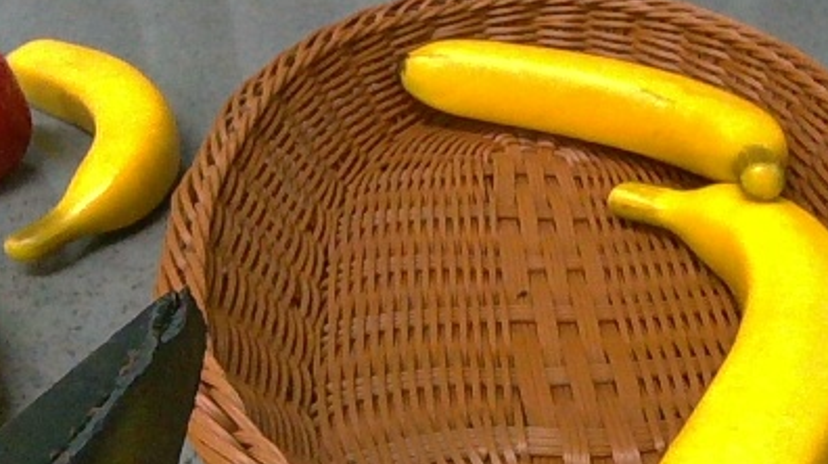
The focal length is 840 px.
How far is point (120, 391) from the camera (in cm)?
7.9
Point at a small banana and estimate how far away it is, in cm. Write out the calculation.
Position in the image: (670, 118)
Endpoints: (413, 51), (786, 155)
Size in pixels = √((786 - 413)² + (155 - 51)²) = 387 px
True size ≈ 17.5 cm
Distance from the camera = focal length × true size / size in pixels = 840 × 17.5 / 387 = 38.0 cm
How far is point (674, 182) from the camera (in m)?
0.371
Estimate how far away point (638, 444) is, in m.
0.258
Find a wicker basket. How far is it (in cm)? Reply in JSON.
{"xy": [456, 368], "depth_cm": 28.4}
